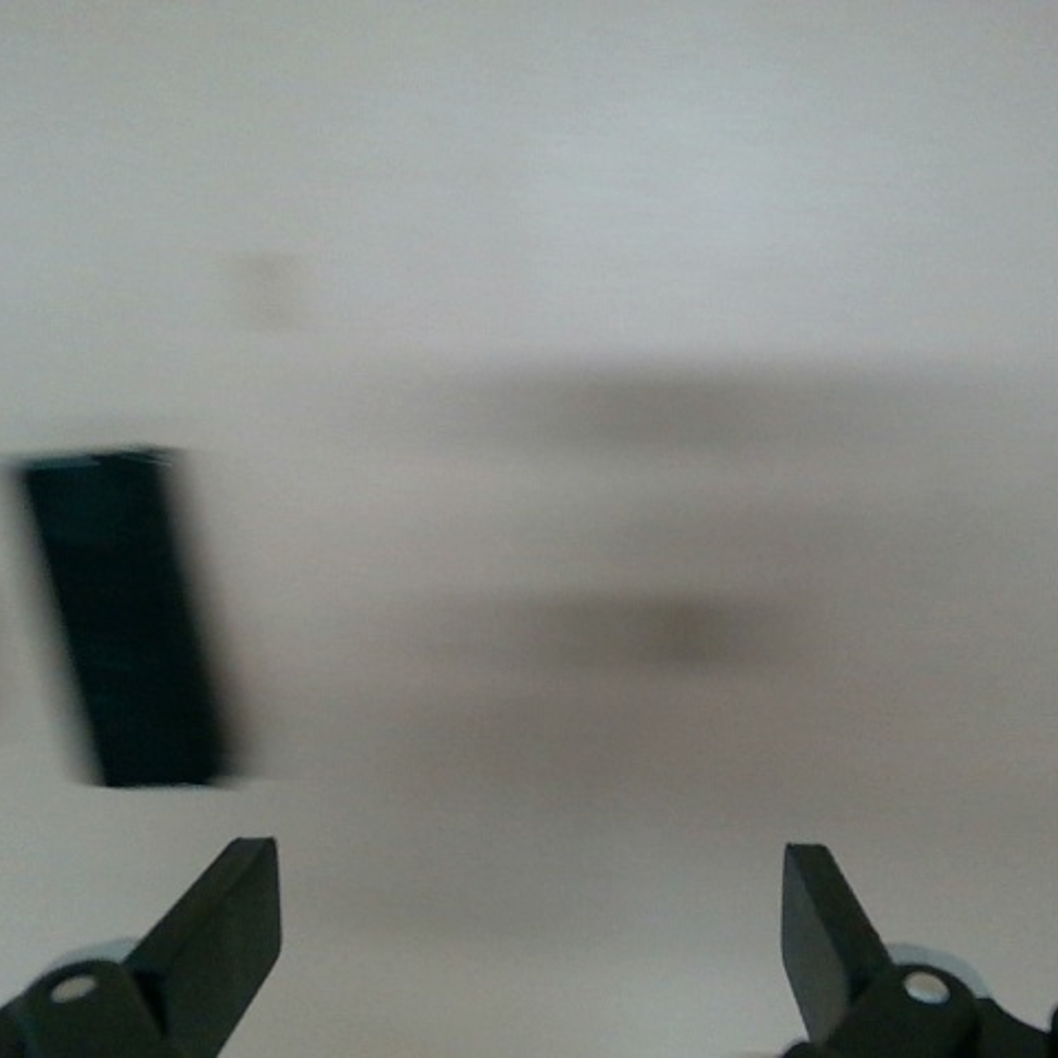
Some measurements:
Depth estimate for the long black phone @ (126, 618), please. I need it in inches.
The depth is 14.8 inches.
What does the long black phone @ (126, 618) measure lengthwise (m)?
close to 0.158 meters
